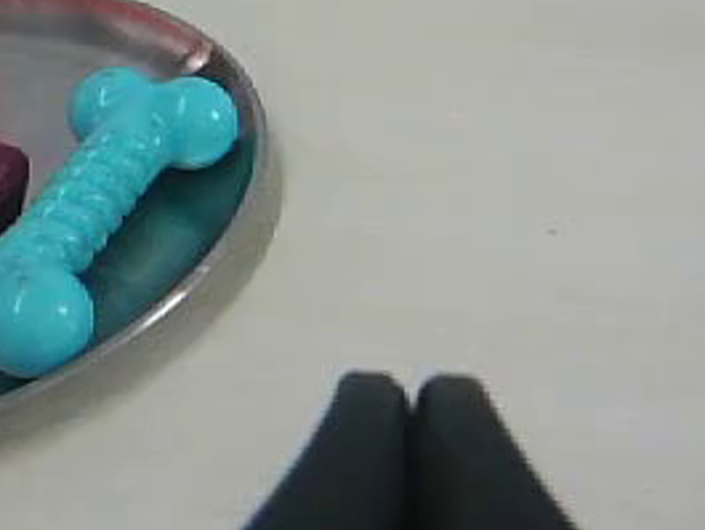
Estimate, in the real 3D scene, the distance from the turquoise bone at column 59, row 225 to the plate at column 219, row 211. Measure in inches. Straight line: 2.1 in.
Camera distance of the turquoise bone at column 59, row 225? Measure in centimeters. Around 39.6 cm.
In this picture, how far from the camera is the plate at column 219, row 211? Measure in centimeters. The camera is 42.6 cm from the plate at column 219, row 211.
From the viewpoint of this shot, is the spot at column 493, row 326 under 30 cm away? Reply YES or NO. NO
